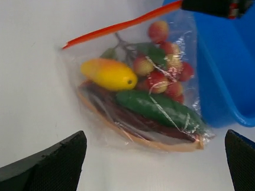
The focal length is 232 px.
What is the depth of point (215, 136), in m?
0.516
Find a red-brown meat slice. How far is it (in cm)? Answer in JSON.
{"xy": [138, 126], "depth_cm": 38.4}
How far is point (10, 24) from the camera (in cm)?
43.6
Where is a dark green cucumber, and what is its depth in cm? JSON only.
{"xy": [158, 108], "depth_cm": 36.7}
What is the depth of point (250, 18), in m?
0.644
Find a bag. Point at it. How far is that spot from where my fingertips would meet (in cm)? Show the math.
Where the fingertips would meet: pixel (154, 135), depth ~ 14.9 cm
Bag: pixel (144, 94), depth ~ 37.2 cm
Forward = object depth - fingertip depth = 37.2 - 14.9 = 22.3 cm
Right of the fingertips ~ -2.0 cm
Down from the fingertips ~ -3.9 cm
Distance = sqrt(forward**2 + right**2 + down**2) = sqrt(22.3**2 + (-2.0)**2 + (-3.9)**2) = 22.7 cm
